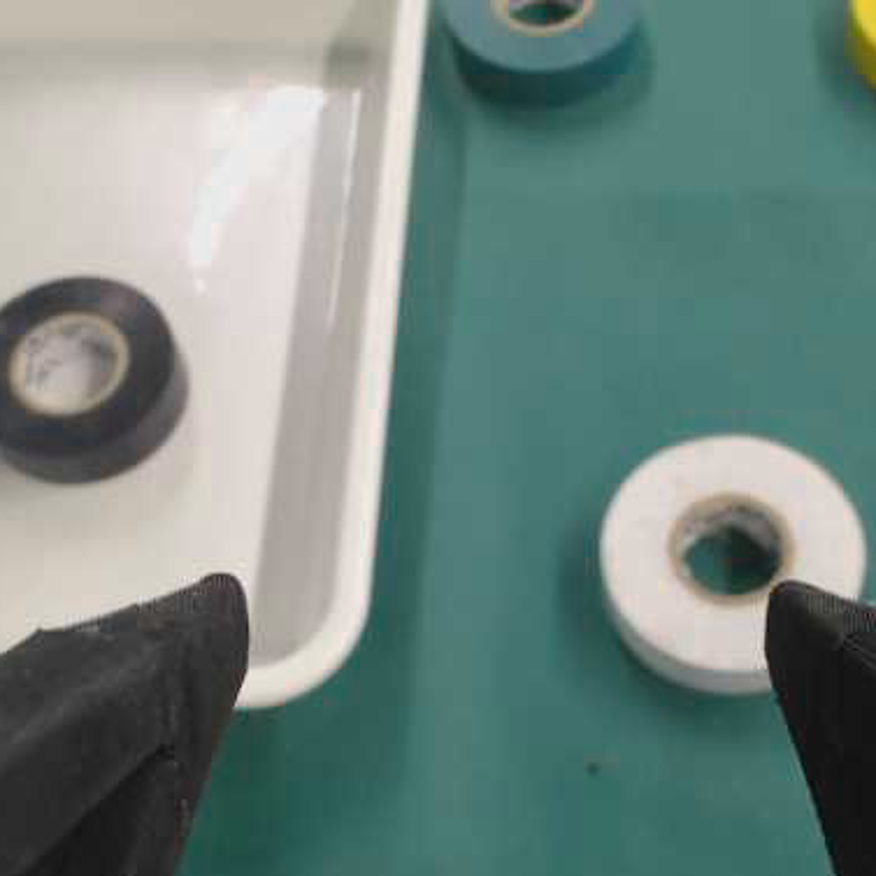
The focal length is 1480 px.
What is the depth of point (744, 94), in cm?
53.4
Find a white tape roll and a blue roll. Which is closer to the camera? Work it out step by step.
White tape roll: pixel (691, 633), depth ≈ 42.6 cm
Blue roll: pixel (533, 52), depth ≈ 52.5 cm
Depths: 42.6 < 52.5
Closer to the camera: white tape roll
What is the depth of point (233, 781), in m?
0.431
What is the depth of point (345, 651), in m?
0.405
